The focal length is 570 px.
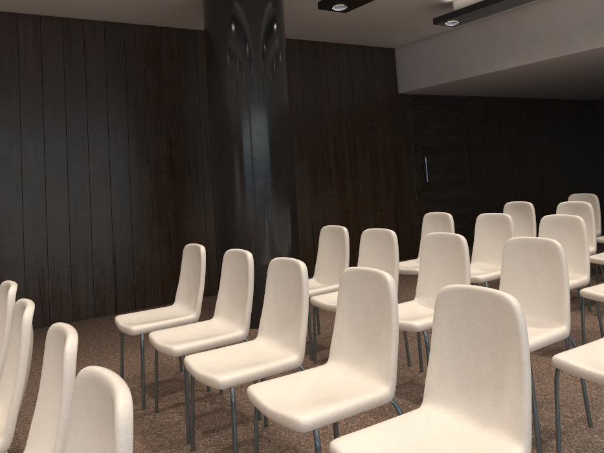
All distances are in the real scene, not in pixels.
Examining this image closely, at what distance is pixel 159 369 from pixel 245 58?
8.80 ft

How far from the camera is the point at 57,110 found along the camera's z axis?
5760mm

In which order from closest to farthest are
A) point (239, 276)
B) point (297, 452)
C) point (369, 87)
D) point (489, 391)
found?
1. point (489, 391)
2. point (297, 452)
3. point (239, 276)
4. point (369, 87)

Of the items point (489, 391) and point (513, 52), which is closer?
point (489, 391)

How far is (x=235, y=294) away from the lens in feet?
11.6

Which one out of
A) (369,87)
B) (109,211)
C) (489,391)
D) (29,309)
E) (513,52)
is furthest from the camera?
(369,87)

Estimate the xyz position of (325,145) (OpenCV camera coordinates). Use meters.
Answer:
(0.32, -1.10, 7.65)

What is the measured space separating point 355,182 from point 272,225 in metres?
3.00

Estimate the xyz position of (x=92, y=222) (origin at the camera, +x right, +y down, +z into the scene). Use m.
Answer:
(-2.19, -0.05, 6.03)

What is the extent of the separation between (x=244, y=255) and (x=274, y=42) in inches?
100

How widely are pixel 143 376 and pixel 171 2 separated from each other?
367 centimetres

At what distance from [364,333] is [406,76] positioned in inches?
249

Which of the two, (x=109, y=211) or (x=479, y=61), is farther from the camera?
(x=479, y=61)

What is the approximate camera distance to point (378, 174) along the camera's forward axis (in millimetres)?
8181

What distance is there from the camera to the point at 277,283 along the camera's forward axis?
121 inches

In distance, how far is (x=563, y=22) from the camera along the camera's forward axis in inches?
238

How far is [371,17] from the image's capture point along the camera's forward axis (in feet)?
21.2

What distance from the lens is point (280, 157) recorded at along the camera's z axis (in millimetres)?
5224

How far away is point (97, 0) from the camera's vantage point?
5248mm

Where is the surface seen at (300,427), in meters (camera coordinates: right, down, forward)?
(0.00, 0.68, 2.11)

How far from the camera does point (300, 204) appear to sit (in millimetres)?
7459

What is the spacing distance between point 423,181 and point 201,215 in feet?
12.1

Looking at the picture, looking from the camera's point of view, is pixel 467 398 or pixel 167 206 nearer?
pixel 467 398
